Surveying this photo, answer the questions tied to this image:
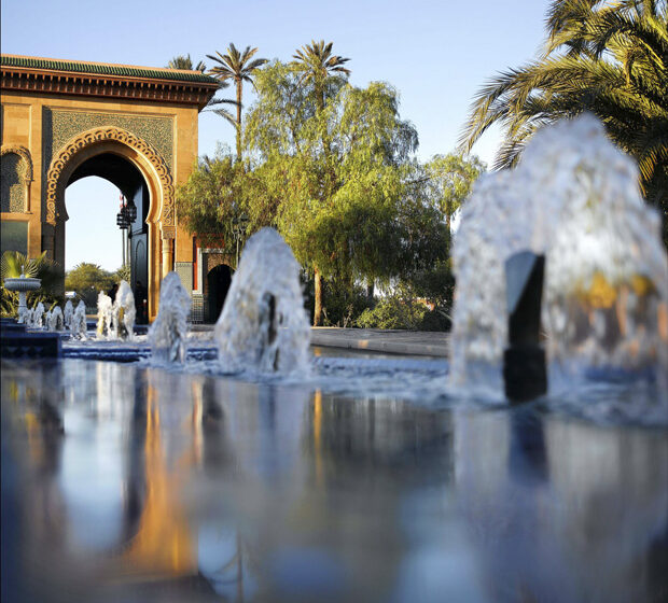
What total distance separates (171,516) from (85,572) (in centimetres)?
32

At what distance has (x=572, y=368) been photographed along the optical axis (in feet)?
11.8

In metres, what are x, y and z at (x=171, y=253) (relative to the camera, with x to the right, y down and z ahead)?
(-4.55, -1.35, 21.73)

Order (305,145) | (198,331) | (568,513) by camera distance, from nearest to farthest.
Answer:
(568,513) → (198,331) → (305,145)

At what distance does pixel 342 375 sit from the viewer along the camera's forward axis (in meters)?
5.22

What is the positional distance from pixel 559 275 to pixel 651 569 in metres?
2.26

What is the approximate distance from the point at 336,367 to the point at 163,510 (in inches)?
164

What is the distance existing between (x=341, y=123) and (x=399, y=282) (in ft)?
13.0

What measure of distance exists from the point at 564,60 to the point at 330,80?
11.5m

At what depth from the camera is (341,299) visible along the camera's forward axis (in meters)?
19.9

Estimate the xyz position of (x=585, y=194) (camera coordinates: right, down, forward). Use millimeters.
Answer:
(1128, -481, 3471)

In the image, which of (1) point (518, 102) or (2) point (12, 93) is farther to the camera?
(2) point (12, 93)

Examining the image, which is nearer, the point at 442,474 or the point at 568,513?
the point at 568,513

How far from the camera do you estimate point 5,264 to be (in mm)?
19672

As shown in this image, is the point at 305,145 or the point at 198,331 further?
the point at 305,145

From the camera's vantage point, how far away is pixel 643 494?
183 cm

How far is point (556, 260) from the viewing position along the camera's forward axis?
356 centimetres

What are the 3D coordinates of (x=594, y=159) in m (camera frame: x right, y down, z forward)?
(1.15, -0.63, 3.43)

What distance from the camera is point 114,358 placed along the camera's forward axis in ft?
23.6

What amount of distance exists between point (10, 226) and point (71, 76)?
171 inches

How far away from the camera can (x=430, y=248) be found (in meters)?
17.8

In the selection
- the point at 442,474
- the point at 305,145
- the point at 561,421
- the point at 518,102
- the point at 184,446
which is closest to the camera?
the point at 442,474

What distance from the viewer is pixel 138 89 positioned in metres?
21.5
